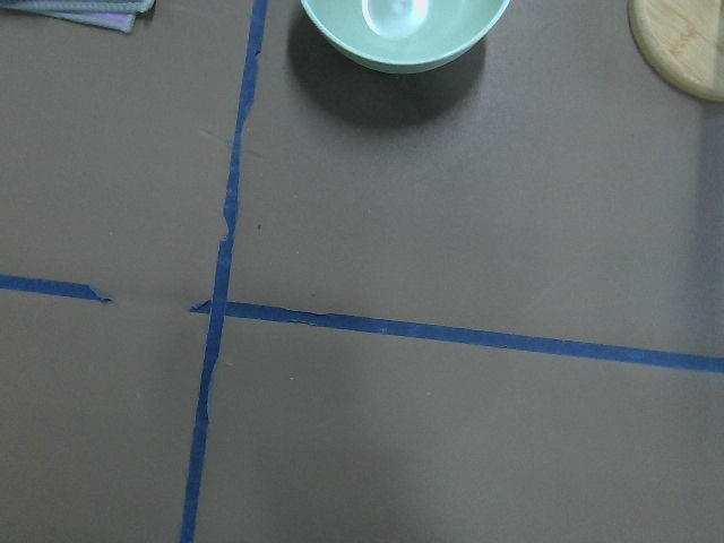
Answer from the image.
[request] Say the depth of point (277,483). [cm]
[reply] 34.9 cm
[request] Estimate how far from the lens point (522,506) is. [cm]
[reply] 34.5 cm
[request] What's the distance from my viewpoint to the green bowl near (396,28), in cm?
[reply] 35.9 cm
